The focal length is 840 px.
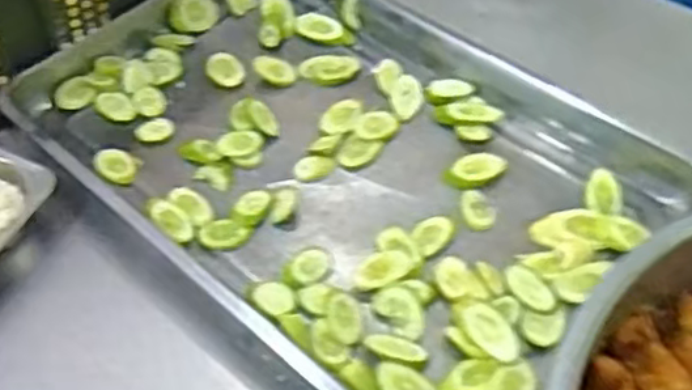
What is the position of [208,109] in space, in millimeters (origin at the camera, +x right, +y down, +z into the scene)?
(-147, -91, 888)

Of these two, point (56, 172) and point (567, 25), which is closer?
point (56, 172)

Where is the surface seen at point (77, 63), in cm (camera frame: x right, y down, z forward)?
(-28.2, -13.9, 86.3)

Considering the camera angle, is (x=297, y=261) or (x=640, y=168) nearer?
(x=297, y=261)

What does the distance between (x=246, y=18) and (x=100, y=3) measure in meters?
0.176

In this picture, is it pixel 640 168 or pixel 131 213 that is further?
pixel 640 168

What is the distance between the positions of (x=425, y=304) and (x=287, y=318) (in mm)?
122

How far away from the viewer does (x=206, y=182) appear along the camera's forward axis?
0.810 meters

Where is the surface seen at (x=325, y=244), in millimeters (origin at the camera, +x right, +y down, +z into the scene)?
(-20, 45, 771)

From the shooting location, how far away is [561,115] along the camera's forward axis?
87.8 centimetres

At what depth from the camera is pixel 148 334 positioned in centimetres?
70.5

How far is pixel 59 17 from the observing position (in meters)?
0.837

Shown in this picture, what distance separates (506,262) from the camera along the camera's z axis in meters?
0.774

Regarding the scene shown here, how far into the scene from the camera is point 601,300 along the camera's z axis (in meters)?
0.542

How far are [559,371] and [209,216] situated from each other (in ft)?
1.244

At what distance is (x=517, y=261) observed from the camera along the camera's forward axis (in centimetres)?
76.7

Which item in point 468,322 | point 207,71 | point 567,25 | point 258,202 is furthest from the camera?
point 567,25

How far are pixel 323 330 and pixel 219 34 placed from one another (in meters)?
0.396

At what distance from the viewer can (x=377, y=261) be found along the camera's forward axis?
29.68 inches

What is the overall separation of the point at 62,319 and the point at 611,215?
499 millimetres

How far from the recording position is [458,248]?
0.781 m

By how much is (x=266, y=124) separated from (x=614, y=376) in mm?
412

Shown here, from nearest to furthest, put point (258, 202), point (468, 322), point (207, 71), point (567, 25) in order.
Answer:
point (468, 322), point (258, 202), point (207, 71), point (567, 25)
